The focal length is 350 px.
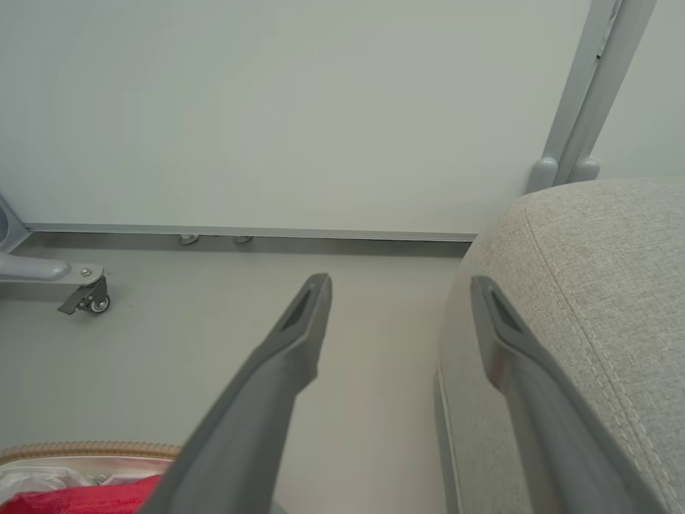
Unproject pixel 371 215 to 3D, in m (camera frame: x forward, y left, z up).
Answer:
(0.626, -0.053, 0.074)

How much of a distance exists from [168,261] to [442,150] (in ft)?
1.872

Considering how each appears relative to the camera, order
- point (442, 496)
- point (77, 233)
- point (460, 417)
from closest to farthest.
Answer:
point (460, 417) < point (442, 496) < point (77, 233)

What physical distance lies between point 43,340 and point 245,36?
22.73 inches

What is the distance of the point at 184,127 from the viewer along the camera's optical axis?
0.554m

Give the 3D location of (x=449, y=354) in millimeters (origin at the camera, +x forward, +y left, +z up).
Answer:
(335, -106, -97)

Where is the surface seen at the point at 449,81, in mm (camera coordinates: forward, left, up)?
(462, -146, 241)

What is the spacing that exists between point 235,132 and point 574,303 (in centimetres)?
51.3

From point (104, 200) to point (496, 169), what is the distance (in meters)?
0.682

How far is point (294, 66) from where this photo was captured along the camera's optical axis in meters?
0.476

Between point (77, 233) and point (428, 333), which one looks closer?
point (428, 333)

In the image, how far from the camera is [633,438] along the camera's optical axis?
5.48 inches

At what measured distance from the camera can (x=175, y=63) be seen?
0.492 metres

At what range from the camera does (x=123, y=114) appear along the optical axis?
0.549 metres

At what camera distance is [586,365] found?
0.171 metres

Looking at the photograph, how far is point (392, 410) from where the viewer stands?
47.8 centimetres

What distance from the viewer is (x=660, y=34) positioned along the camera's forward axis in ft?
1.268

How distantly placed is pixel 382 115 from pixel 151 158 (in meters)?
0.376

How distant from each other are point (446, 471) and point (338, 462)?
13.4 centimetres

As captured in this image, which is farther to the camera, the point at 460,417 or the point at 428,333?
the point at 428,333

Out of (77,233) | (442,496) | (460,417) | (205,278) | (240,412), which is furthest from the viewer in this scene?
(77,233)

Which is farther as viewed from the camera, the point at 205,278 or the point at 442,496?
the point at 205,278

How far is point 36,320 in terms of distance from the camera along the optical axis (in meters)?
0.649
